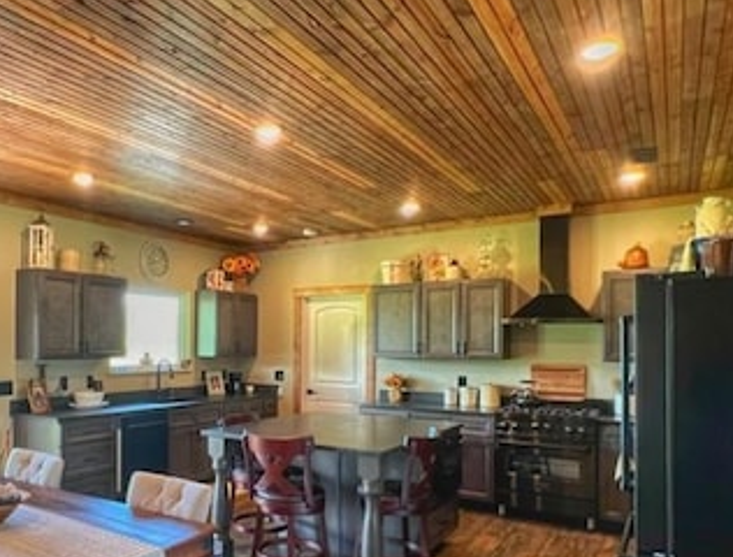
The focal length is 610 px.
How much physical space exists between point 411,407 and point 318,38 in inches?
177

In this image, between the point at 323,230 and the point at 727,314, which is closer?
the point at 727,314

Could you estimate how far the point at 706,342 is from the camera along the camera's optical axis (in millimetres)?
2585

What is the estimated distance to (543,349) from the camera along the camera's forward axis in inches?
242

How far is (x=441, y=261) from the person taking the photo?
6.44 metres

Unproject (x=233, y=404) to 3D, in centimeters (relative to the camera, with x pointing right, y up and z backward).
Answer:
(-153, -143, -666)

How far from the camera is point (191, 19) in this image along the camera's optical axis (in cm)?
238

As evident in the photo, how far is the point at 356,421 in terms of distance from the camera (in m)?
4.81

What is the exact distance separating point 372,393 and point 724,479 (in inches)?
176

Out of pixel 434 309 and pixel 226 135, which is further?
pixel 434 309

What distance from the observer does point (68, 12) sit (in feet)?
7.39

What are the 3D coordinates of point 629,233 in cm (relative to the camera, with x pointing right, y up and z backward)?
(222, 35, -604)

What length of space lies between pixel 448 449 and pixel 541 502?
5.03ft

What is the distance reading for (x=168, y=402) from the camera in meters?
6.13

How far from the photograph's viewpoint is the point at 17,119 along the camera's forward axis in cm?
323

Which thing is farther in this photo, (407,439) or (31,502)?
(407,439)

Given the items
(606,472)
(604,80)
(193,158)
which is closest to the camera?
(604,80)

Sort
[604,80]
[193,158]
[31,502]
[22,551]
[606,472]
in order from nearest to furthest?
[22,551], [31,502], [604,80], [193,158], [606,472]

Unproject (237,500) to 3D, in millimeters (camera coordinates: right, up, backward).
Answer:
(-1202, -2050, -5369)

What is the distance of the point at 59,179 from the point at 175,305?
2.48 metres

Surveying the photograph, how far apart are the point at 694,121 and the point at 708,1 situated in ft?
5.06

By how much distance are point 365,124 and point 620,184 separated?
266 cm

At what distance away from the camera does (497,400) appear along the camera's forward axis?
601 cm
